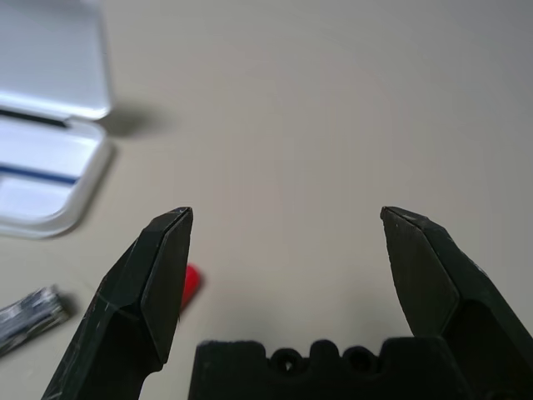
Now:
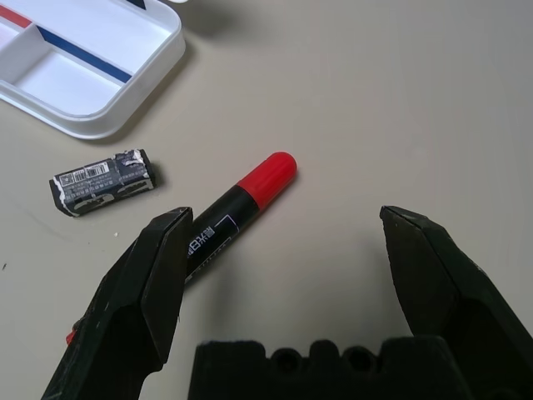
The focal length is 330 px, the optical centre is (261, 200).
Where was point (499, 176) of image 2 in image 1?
[368, 248]
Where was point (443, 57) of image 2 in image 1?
[310, 160]
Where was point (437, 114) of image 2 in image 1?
[312, 207]
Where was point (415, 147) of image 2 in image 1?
[297, 238]
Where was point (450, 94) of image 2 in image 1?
[320, 188]
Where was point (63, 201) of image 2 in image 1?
out of view
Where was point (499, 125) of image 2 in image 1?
[361, 206]
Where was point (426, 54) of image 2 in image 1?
[297, 160]
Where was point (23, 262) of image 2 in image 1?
out of view
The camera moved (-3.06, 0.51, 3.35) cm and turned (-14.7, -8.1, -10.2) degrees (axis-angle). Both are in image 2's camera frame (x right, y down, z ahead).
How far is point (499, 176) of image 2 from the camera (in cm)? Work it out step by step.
Match in image 1: (368, 248)
Lens distortion: small
Without the rotation = (368, 248) rotated by (14.7, 8.1, 10.2) degrees = (417, 187)
Disparity in x = 417 - 499 = -82 px
Pixels from centre = 417 - 261 = 156 px
Depth = (focal length * move right - pixels from centre * move ahead) / disparity = (330 * (-3.06) - 156 * 3.35) / (-82) = (-1009.8 - 522.6) / (-82) = -1532.4 / (-82) = 18.7 cm
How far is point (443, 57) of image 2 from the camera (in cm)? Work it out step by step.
Match in image 1: (310, 160)
Lens distortion: small
Without the rotation = (310, 160) rotated by (14.7, 8.1, 10.2) degrees = (379, 82)
Disparity in x = 379 - 443 = -64 px
Pixels from centre = 379 - 261 = 118 px
Depth = (focal length * move right - pixels from centre * move ahead) / disparity = (330 * (-3.06) - 118 * 3.35) / (-64) = (-1009.8 - 395.3) / (-64) = -1405.1 / (-64) = 22.0 cm
